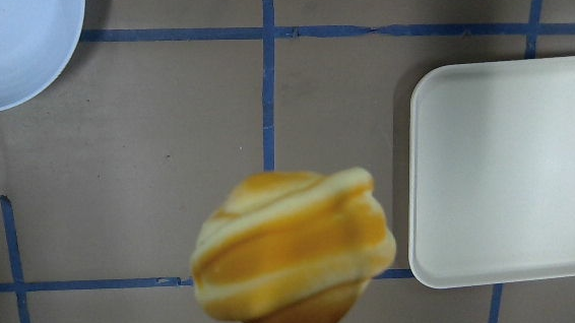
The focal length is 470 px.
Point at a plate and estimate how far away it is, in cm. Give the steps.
Location: (494, 124)
Opposite edges: (492, 63), (492, 282)
Apparent span = 282 - 63 = 219 px
Real span ~ 22.2 cm
Depth = focal length * real span / apparent span = 470 * 22.2 / 219 = 47.6 cm
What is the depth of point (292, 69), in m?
0.421
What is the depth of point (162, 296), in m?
0.473
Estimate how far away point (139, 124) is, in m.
0.428
